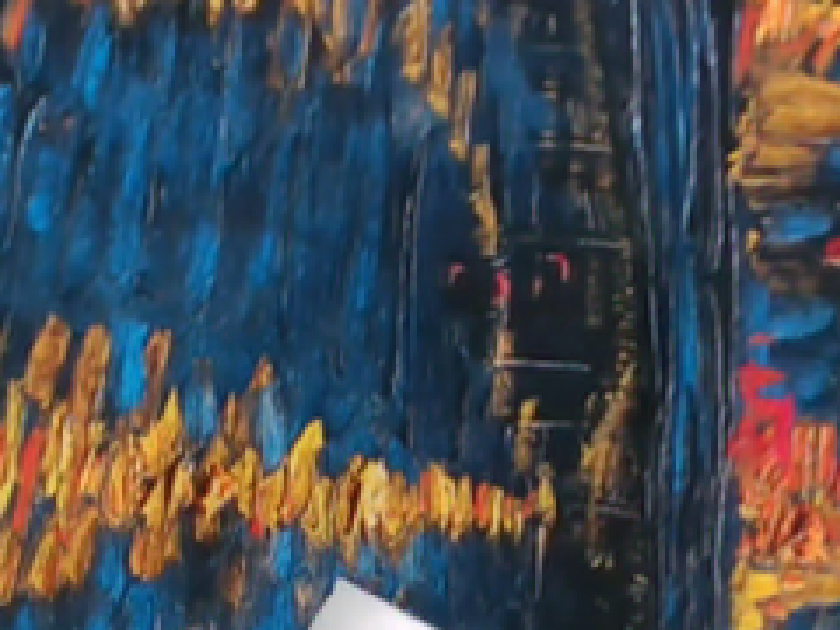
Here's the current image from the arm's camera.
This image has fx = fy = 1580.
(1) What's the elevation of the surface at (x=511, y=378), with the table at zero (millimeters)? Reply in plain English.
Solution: Relative to the table, the height of the surface at (x=511, y=378) is 0 mm.
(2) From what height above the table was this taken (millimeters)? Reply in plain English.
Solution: The camera is 412 mm above the table.
